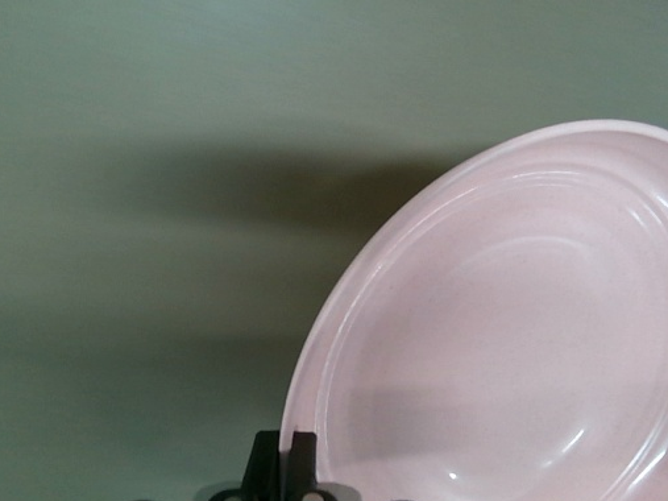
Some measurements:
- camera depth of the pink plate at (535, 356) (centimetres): 18
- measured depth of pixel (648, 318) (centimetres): 18
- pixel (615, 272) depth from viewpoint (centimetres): 17
